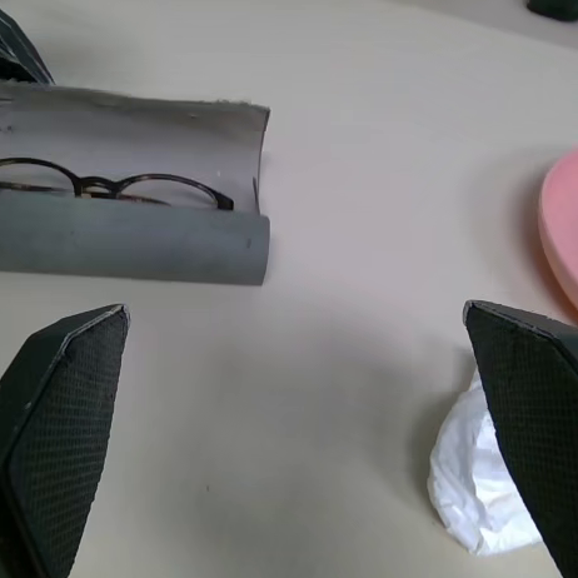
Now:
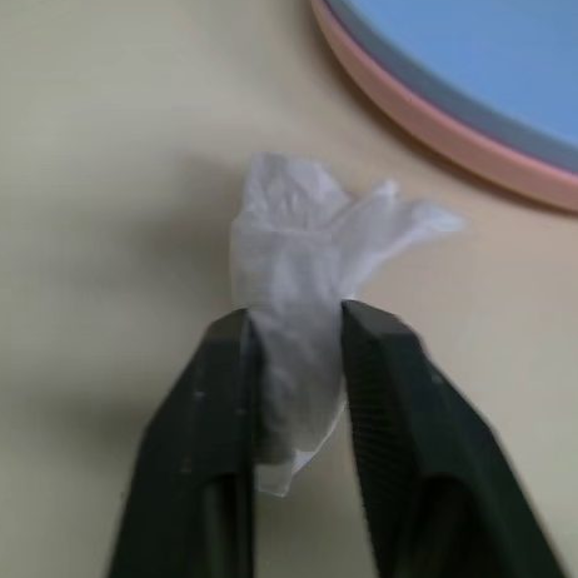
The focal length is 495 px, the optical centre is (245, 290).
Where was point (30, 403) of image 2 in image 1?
[339, 446]
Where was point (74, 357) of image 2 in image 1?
[364, 423]
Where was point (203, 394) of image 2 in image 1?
on the gripper
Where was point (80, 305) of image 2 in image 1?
[366, 391]
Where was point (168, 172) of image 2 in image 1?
[419, 316]
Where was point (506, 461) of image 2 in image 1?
on the gripper
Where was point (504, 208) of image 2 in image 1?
out of view
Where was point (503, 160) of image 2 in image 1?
out of view
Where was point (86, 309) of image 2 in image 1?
[370, 395]
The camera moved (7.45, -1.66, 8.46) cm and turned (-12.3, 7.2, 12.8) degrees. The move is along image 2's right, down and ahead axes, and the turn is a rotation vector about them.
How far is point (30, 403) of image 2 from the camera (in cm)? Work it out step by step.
Match in image 1: (339, 446)
Lens distortion: small
With the camera's turn undone = (339, 446) rotated by (12.3, -7.2, -12.8) degrees = (292, 318)
Shift in x = 292 - 30 = 262 px
Pixels from centre = 292 - 245 = 47 px
Depth = (focal length * move right - pixels from centre * move ahead) / shift = (495 * 7.45 - 47 * 8.46) / 262 = (3687.75 - 397.62) / 262 = 3290.13 / 262 = 12.6 cm
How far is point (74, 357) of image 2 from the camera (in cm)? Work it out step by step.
Match in image 1: (364, 423)
Lens distortion: small
With the camera's turn undone = (364, 423) rotated by (12.3, -7.2, -12.8) degrees = (311, 292)
Shift in x = 311 - 74 = 237 px
Pixels from centre = 311 - 245 = 66 px
Depth = (focal length * move right - pixels from centre * move ahead) / shift = (495 * 7.45 - 66 * 8.46) / 237 = (3687.75 - 558.36) / 237 = 3129.39 / 237 = 13.2 cm
